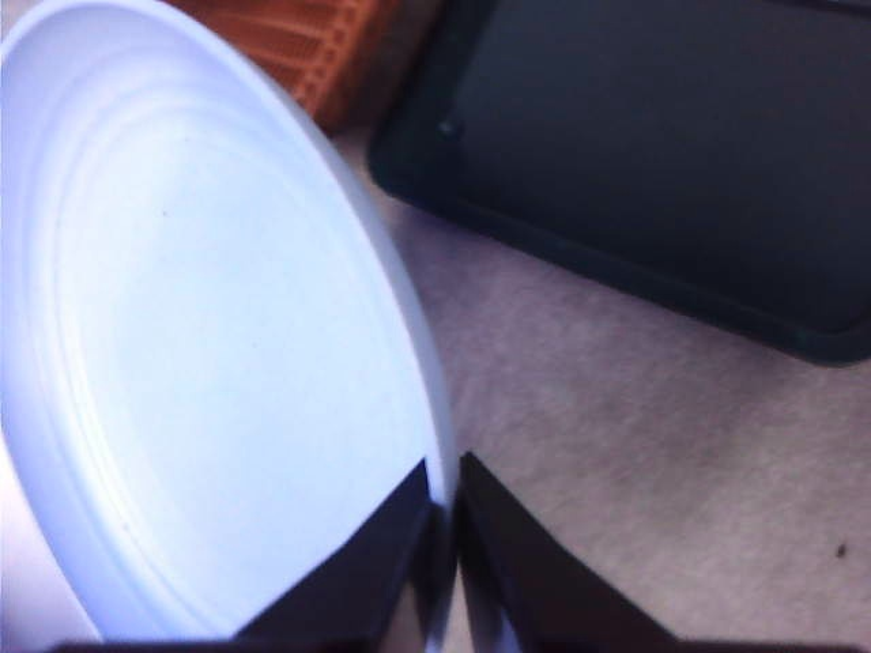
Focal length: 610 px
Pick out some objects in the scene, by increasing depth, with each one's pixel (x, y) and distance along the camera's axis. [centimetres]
black tray: [708, 159], 27.9 cm
orange plastic basket: [319, 51], 30.7 cm

